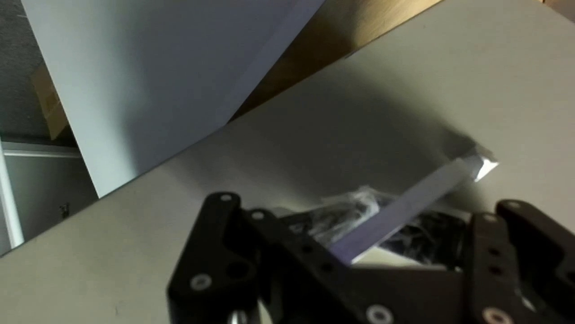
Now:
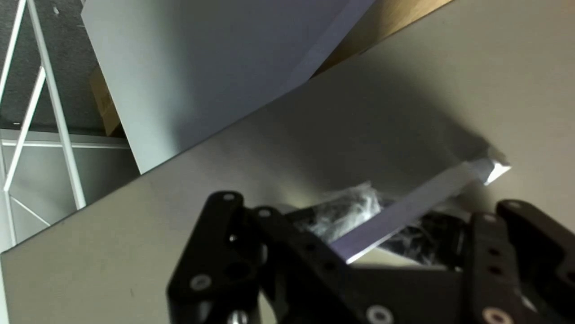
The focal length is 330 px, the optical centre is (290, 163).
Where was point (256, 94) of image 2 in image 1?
[232, 59]
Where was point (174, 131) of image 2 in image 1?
[130, 113]
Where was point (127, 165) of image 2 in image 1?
[77, 176]
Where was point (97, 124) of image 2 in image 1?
[41, 130]
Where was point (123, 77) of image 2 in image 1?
[69, 56]
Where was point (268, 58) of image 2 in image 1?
[247, 16]
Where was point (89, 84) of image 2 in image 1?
[31, 84]
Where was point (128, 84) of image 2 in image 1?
[74, 63]
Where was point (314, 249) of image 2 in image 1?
on the gripper
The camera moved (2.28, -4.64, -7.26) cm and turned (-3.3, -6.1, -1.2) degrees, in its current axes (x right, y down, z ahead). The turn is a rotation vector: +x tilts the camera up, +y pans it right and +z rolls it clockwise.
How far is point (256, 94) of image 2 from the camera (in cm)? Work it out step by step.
Match in image 1: (232, 59)
Lens distortion: small
Without the rotation = (232, 59) rotated by (3.3, 6.1, 1.2) degrees = (269, 38)
Parallax in y = 38 - 94 = -56 px
Pixels from centre = 38 - 163 = -125 px
Depth = (focal length * move down - pixels from centre * move ahead) / parallax = (330 * (-4.64) - (-125) * (-7.26)) / (-56) = (-1531.2 - 907.5) / (-56) = -2438.7 / (-56) = 43.5 cm
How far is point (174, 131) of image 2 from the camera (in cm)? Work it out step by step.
Match in image 1: (130, 113)
Lens distortion: small
Without the rotation = (130, 113) rotated by (3.3, 6.1, 1.2) degrees = (171, 93)
Parallax in y = 93 - 131 = -38 px
Pixels from centre = 93 - 163 = -70 px
Depth = (focal length * move down - pixels from centre * move ahead) / parallax = (330 * (-4.64) - (-70) * (-7.26)) / (-38) = (-1531.2 - 508.2) / (-38) = -2039.4 / (-38) = 53.7 cm
